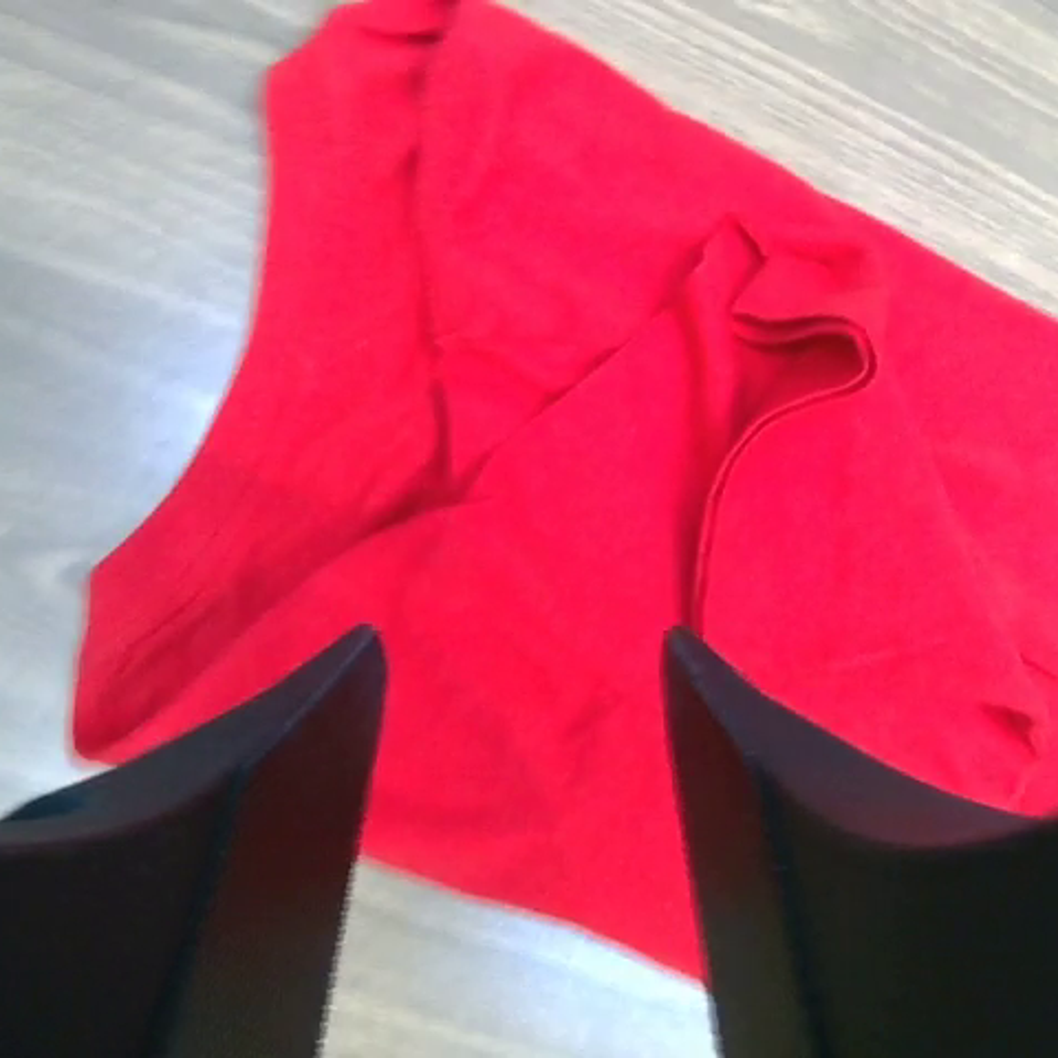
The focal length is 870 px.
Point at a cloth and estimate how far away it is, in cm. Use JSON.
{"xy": [585, 386], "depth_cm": 25.5}
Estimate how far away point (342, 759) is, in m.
0.122
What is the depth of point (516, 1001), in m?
0.264
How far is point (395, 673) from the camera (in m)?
0.249
